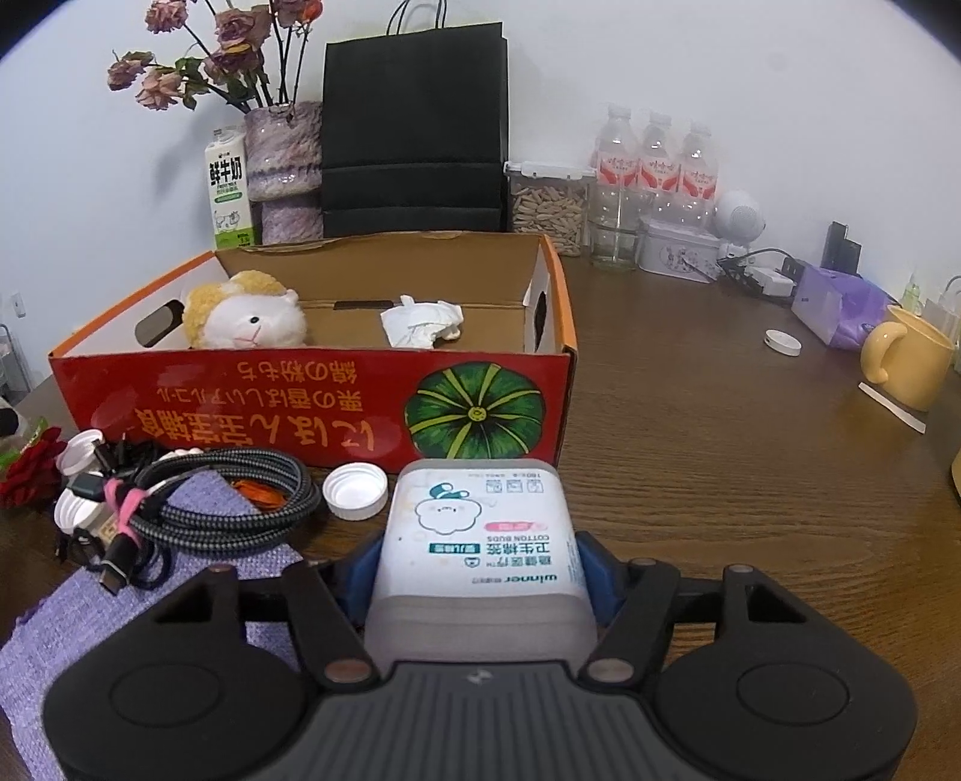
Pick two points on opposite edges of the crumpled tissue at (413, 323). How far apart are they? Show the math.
Physical size ≈ 6.1 cm
Edge pixels: (381, 319), (460, 331)
Apparent size = √((460 − 381)² + (331 − 319)²) = 80 px
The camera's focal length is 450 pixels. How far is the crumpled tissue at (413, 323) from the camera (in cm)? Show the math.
Depth = focal length × physical size ÷ apparent size = 450 × 6.1 ÷ 80 = 34.3 cm
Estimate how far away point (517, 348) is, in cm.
32.9
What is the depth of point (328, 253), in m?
0.37
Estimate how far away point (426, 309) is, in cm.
32.4
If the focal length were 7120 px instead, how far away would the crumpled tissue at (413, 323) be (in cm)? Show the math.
Depth = focal length × physical size ÷ apparent size = 7120 × 6.1 ÷ 80 = 542.9 cm
